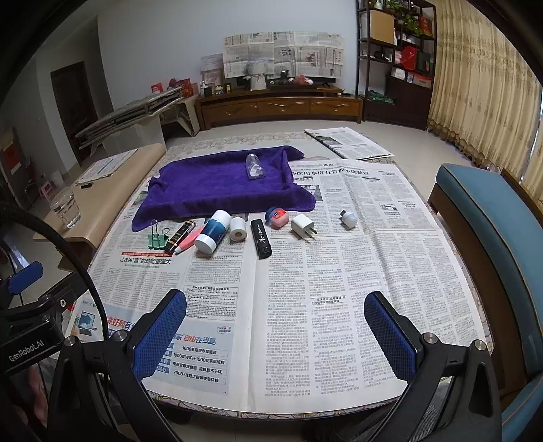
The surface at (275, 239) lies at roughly 0.36 m from the camera.
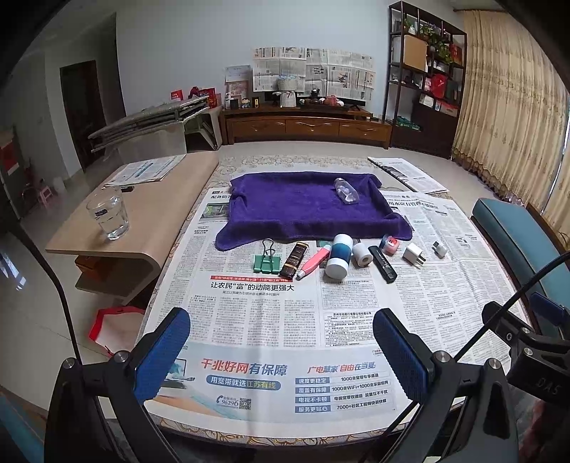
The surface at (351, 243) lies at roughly 0.37 m from the camera.
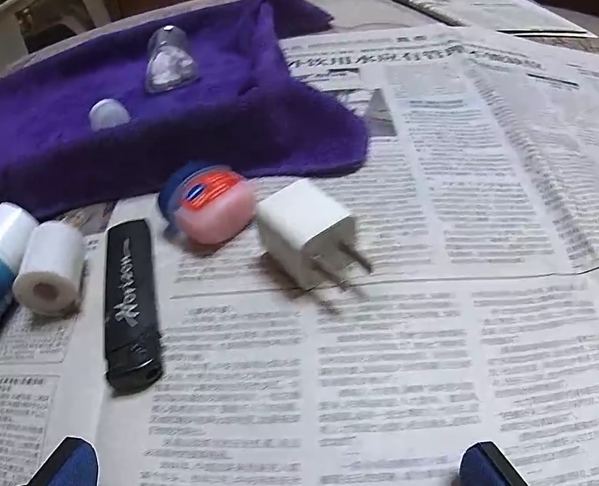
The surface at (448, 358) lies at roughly 0.14 m from the camera.
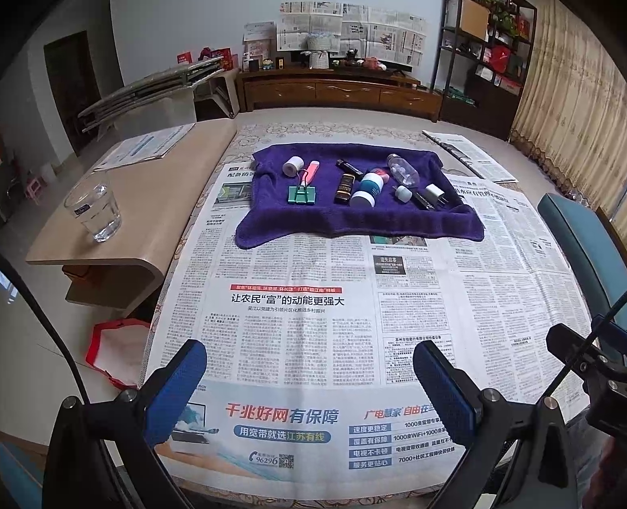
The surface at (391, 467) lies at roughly 0.16 m from the camera.
